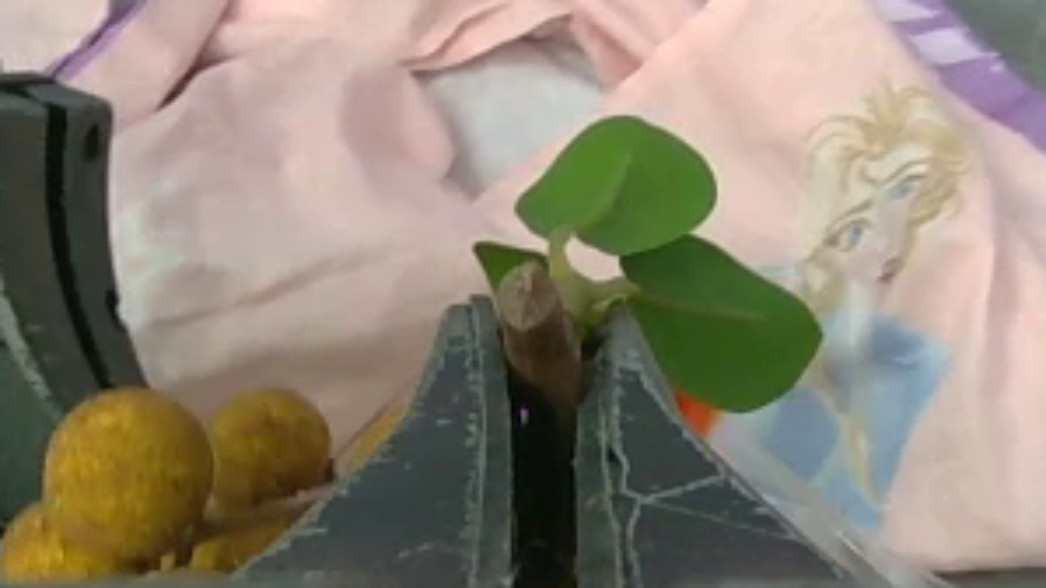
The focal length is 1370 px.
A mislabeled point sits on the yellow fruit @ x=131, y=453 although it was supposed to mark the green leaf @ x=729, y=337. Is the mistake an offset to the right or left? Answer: left
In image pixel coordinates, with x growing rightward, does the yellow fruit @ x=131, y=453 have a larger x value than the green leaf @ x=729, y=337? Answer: no
